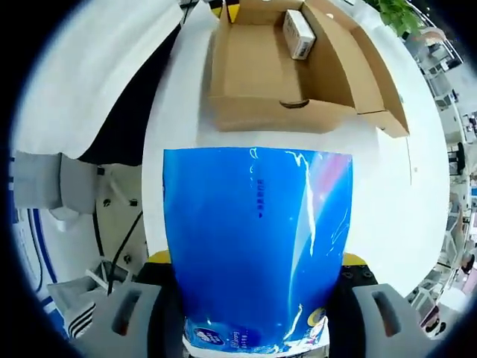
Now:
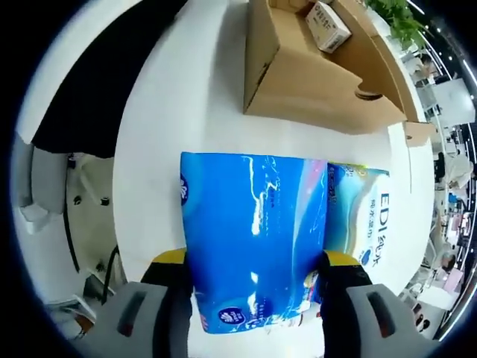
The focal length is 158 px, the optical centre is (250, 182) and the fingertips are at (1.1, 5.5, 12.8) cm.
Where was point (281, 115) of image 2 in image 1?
[253, 129]
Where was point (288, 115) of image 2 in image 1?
[259, 128]
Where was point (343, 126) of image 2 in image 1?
[305, 128]
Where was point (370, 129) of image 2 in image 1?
[329, 127]
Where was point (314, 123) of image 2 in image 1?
[284, 129]
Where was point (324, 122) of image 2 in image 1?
[290, 128]
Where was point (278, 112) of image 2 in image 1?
[250, 127]
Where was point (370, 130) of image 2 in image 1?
[330, 128]
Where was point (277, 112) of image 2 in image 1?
[249, 127]
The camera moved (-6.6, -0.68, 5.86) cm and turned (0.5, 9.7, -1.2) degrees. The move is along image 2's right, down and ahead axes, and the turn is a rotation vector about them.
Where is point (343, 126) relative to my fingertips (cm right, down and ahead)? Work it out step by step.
Same point in image 1: (305, 128)
Lens distortion: too large to triangulate
Depth by eye ≈ 15.0 cm
Right of the camera ≈ 10.6 cm
Down from the camera ≈ -6.4 cm
From the fingertips = (right, down, depth) - fingertips = (10.6, -6.4, 15.0) - (1.1, 5.5, 12.8) = (9.5, -11.9, 2.2) cm
Between the fingers? no
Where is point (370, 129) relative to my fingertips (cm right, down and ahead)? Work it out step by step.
Same point in image 1: (329, 127)
Lens distortion: too large to triangulate
Depth by eye ≈ 14.1 cm
Right of the camera ≈ 14.5 cm
Down from the camera ≈ -6.4 cm
From the fingertips = (right, down, depth) - fingertips = (14.5, -6.4, 14.1) - (1.1, 5.5, 12.8) = (13.4, -11.9, 1.3) cm
Between the fingers? no
